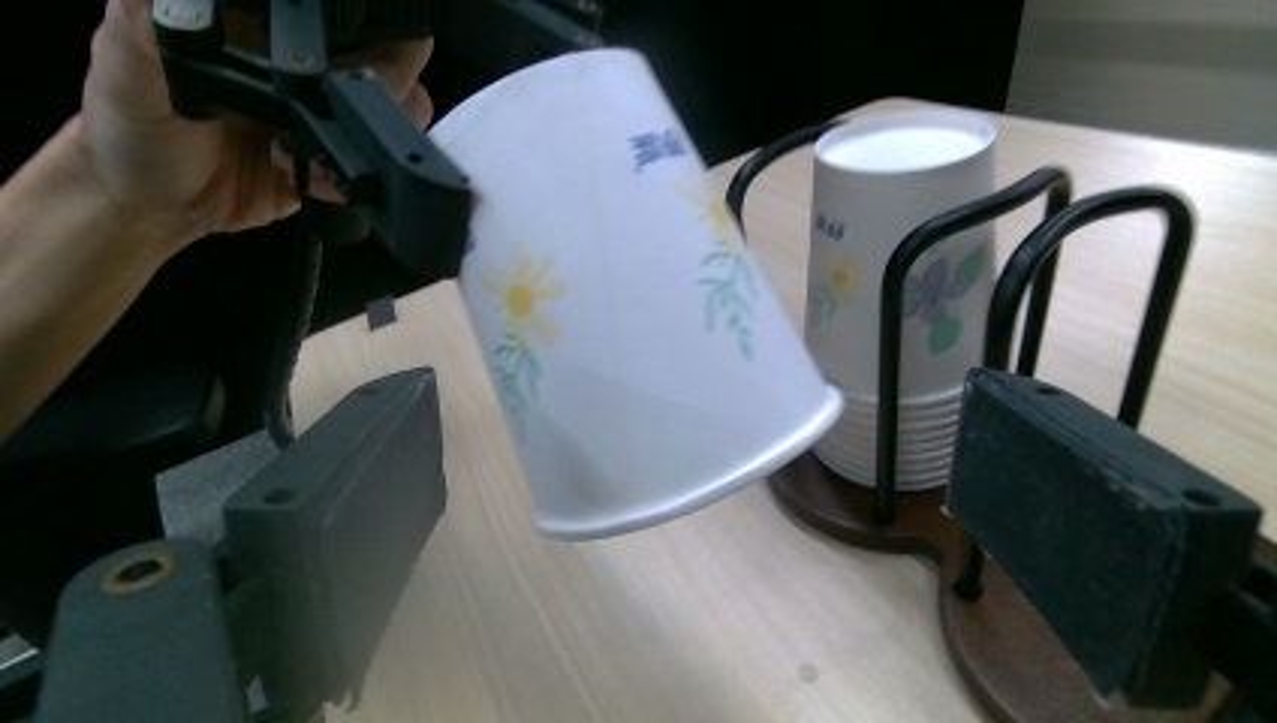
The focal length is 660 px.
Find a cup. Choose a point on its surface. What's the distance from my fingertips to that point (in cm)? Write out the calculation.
Where the fingertips would meet: pixel (689, 398), depth ≈ 11.2 cm
Cup: pixel (667, 399), depth ≈ 11.8 cm
Ahead = object depth − fingertip depth = 11.8 − 11.2 = 0.6 cm
Right of the fingertips ≈ -0.3 cm
Down from the fingertips ≈ 0.0 cm
Straight-line distance = √(ahead² + right² + down²) = √(0.6² + (-0.3)² + 0.0²) = 0.7 cm
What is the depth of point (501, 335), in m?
0.13
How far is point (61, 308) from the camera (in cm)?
24.5
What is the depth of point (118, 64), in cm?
17.5
